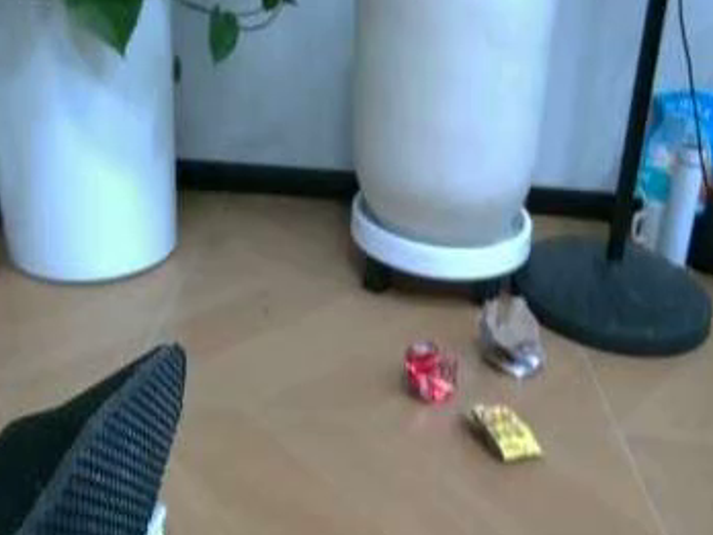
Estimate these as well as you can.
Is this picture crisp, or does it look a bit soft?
It looks rather soft and slightly blurry, with little fine detail.
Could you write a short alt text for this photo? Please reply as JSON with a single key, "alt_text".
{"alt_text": "Crumpled red, silver and yellow litter on a tan floor near large pale planters and a round black stand base."}
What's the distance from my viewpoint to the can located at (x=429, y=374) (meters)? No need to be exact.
~1.1 meters.
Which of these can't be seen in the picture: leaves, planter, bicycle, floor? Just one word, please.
Bicycle
